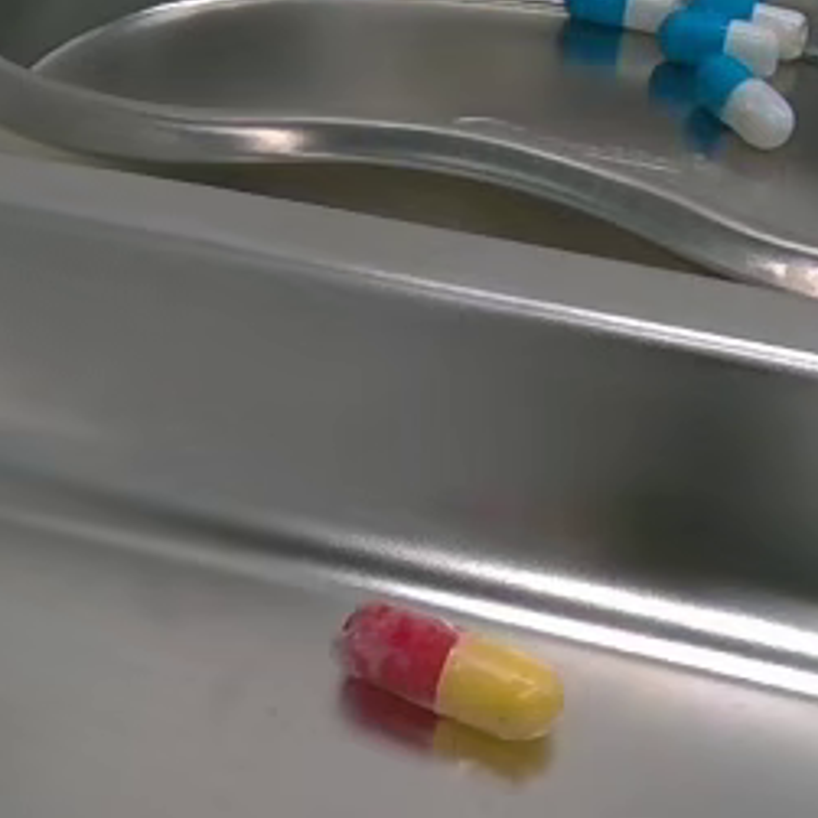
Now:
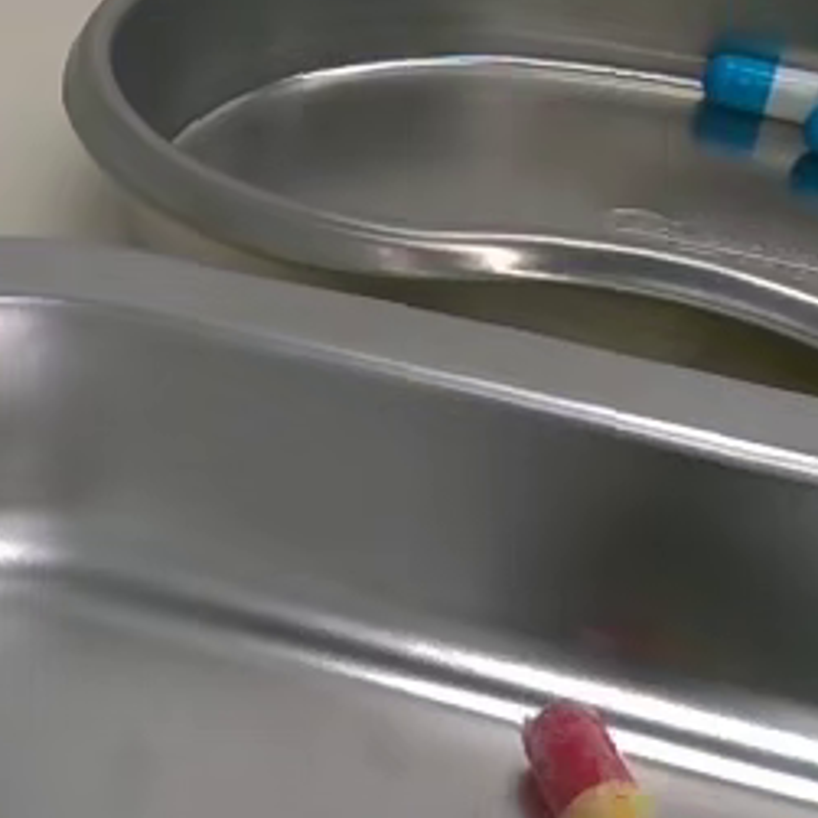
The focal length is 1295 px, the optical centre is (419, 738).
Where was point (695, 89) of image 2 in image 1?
[557, 6]
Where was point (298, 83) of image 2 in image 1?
[154, 8]
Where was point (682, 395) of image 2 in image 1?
[421, 256]
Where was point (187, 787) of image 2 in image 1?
out of view
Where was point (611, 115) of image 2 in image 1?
[471, 33]
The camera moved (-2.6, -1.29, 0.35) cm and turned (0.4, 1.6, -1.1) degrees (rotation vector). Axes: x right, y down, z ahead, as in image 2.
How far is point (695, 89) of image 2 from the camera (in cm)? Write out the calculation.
Match in image 1: (557, 6)
Lens distortion: small
Without the rotation = (557, 6) rotated by (-0.4, -1.6, 1.1) degrees = (534, 22)
Disparity in x = 534 - 695 = -161 px
Pixels from centre = 534 - 419 = 115 px
Depth = (focal length · move right - pixels from centre · move ahead) / disparity = (1295 · (-2.6) - 115 · 0.35) / (-161) = (-3367 - 40.25) / (-161) = -3407.25 / (-161) = 21.2 cm
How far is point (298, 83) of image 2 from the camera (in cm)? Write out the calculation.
Match in image 1: (154, 8)
Lens distortion: small
Without the rotation = (154, 8) rotated by (-0.4, -1.6, 1.1) degrees = (131, 10)
Disparity in x = 131 - 298 = -167 px
Pixels from centre = 131 - 419 = -288 px
Depth = (focal length · move right - pixels from centre · move ahead) / disparity = (1295 · (-2.6) - (-288) · 0.35) / (-167) = (-3367 - (-100.8)) / (-167) = -3266.2 / (-167) = 19.6 cm
